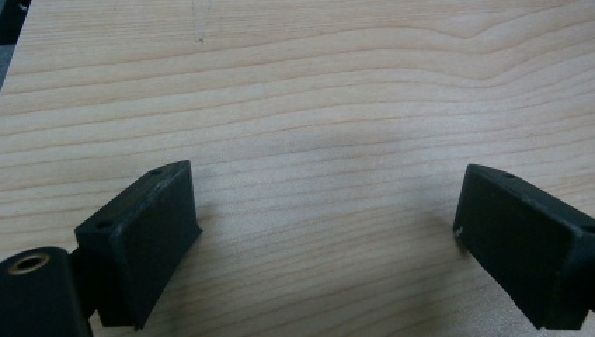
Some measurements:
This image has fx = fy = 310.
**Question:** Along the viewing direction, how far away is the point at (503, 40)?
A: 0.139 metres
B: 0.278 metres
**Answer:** A

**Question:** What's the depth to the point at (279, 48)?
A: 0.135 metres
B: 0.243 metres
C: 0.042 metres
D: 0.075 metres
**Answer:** A

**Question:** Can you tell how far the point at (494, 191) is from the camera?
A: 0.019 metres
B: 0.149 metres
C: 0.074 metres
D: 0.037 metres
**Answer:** C

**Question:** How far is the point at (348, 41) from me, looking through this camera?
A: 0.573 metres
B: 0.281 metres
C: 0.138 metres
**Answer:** C

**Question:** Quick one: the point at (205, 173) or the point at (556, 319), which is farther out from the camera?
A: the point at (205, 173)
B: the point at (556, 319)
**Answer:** A

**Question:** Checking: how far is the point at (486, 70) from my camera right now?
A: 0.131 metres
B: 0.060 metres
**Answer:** A

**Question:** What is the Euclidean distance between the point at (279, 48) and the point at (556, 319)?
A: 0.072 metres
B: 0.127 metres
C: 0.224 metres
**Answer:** B

